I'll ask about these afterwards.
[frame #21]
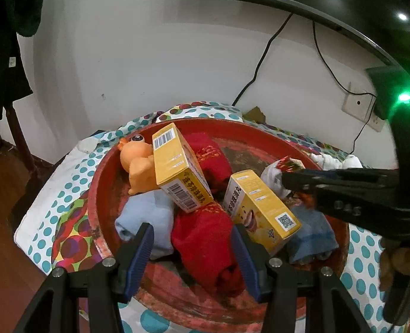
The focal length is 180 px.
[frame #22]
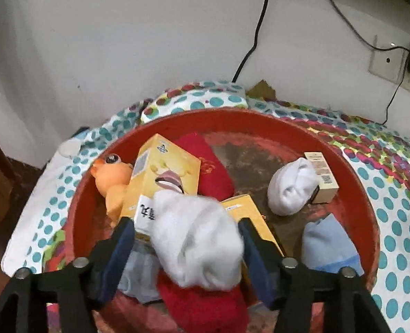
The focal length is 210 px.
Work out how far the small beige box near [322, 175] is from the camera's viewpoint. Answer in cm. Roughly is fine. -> approximately 20 cm
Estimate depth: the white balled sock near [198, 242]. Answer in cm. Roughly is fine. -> approximately 10 cm
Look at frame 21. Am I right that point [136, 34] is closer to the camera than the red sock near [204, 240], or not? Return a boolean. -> false
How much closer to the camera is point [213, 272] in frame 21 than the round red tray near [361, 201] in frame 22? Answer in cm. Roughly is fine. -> 8 cm
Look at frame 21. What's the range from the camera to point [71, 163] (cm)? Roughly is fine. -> approximately 40 cm
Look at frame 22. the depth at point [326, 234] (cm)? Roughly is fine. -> approximately 14 cm
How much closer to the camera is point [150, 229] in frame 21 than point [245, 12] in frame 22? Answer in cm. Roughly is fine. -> 18 cm
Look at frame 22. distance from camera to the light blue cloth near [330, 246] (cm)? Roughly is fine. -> approximately 13 cm
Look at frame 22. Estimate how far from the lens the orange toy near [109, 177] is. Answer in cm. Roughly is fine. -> approximately 17 cm
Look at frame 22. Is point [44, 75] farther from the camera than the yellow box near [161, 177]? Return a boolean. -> true
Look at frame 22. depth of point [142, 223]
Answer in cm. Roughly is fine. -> approximately 12 cm
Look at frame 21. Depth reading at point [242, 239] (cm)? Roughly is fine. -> approximately 9 cm
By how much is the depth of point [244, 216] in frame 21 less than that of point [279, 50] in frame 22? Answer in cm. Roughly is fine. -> 16 cm
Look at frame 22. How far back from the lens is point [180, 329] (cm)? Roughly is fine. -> approximately 12 cm
